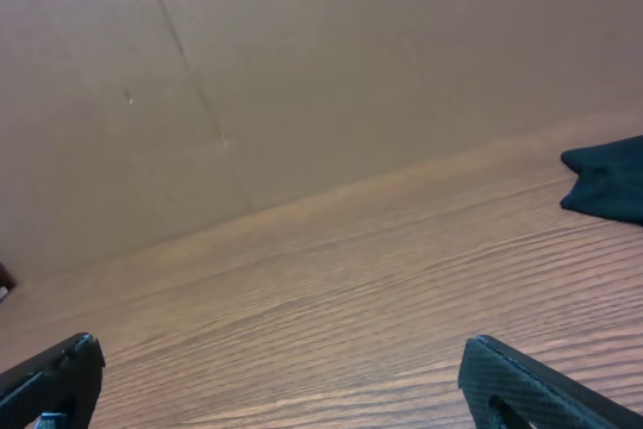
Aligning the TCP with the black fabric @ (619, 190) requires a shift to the right.
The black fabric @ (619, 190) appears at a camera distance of three hundred seventy-one millimetres.
